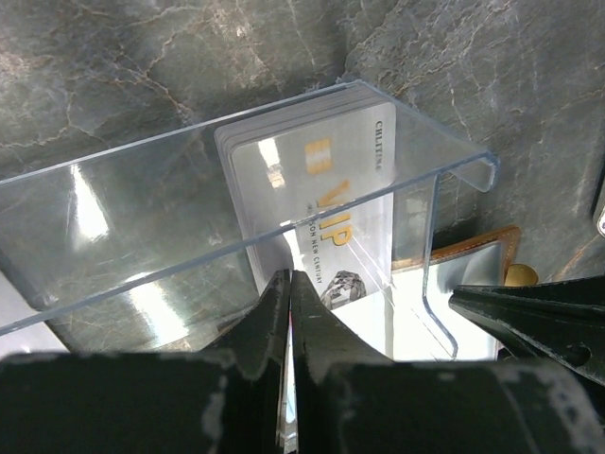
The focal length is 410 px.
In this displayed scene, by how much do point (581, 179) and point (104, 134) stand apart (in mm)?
243

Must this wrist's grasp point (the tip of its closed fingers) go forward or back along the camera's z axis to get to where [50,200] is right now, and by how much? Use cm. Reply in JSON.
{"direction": "back", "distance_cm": 2.5}

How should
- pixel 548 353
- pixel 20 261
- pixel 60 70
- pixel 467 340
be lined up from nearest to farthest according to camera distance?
pixel 60 70 → pixel 20 261 → pixel 548 353 → pixel 467 340

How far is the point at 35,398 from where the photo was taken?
0.100ft

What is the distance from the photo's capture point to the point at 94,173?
0.411 ft

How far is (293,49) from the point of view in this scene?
0.13 m

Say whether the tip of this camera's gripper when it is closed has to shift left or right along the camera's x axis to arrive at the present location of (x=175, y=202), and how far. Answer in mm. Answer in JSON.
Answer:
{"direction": "left", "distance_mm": 40}

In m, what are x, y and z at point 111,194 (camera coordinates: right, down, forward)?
(-0.062, -0.011, 0.131)

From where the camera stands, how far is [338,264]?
0.17m

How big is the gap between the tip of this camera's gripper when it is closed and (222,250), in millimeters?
28

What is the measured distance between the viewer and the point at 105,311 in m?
0.16

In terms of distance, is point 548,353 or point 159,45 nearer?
point 159,45

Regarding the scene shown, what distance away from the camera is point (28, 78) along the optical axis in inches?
4.15

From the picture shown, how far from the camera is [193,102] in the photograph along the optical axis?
0.12 meters

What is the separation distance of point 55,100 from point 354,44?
3.60 inches

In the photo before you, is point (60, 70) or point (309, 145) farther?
point (309, 145)

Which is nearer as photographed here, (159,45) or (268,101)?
(159,45)

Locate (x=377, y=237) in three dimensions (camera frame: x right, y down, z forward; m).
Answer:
(0.031, 0.004, 0.168)

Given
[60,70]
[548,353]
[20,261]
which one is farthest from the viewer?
[548,353]

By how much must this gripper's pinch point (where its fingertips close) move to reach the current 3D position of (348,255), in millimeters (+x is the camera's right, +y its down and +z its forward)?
(23, -7, 16)

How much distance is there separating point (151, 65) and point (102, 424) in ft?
0.36

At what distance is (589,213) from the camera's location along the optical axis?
0.844 feet

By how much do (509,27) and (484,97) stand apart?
2.7 centimetres

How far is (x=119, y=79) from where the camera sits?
11.4cm

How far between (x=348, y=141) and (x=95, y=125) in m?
0.08

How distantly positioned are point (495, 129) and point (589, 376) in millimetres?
105

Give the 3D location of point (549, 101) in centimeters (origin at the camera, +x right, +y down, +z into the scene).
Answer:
(11.2, -5.7, 18.6)
